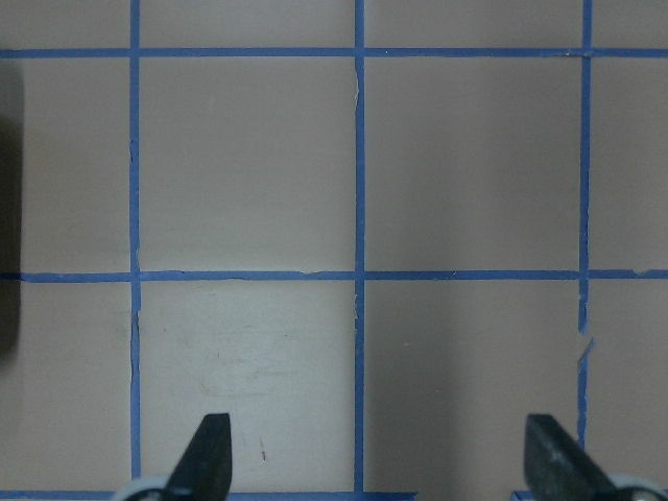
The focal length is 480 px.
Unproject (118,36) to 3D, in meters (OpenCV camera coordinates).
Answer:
(-0.233, -0.232, 0.517)

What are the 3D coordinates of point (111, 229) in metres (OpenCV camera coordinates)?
(-0.242, -0.025, 0.519)

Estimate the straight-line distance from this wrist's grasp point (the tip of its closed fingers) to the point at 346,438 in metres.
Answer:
0.390

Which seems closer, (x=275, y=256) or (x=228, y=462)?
(x=228, y=462)

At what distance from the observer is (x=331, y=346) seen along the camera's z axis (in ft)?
1.712

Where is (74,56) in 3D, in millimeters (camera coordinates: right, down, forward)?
(-280, -210, 516)

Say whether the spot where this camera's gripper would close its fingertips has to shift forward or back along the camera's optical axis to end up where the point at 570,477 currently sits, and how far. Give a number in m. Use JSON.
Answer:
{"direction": "back", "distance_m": 0.044}

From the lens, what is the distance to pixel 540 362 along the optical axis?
0.523m

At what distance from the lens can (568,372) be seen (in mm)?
523

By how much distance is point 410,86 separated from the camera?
20.43 inches

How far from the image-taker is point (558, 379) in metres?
0.524

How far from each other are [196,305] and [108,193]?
0.153 meters

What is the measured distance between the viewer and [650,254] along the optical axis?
52.3 centimetres

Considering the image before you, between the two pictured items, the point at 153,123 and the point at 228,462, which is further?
the point at 153,123

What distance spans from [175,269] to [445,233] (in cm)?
29.2

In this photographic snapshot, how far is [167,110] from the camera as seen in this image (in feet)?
1.700

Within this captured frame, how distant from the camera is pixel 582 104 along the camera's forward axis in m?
0.520

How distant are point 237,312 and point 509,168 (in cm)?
33.1

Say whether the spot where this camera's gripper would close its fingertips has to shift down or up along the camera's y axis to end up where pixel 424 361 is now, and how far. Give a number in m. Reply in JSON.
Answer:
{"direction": "down", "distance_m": 0.060}

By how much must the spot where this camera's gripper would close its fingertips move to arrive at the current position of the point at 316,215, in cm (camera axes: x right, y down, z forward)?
(-3.4, -9.7, 36.0)

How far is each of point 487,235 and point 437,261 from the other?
0.061 meters

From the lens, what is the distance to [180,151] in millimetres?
519

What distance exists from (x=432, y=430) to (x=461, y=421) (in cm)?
3.3

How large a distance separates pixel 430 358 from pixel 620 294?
21.7 centimetres
